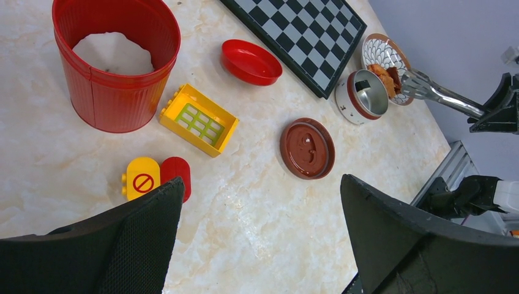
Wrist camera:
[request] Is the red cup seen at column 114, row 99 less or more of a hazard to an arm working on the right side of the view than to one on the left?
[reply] less
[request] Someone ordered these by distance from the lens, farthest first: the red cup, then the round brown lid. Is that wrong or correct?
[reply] wrong
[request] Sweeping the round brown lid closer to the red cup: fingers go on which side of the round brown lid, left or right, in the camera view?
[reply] right
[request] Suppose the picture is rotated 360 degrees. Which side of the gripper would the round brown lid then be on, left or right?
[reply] right
